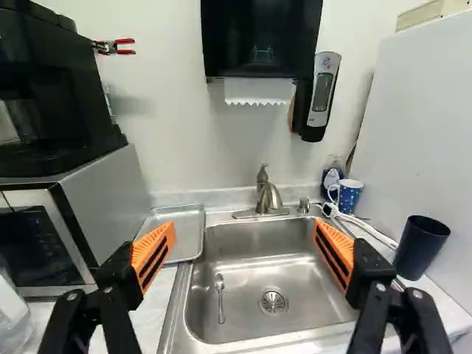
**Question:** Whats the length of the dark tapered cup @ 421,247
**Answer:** About 18.2cm

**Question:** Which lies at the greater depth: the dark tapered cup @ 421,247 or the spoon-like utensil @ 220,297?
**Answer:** The spoon-like utensil

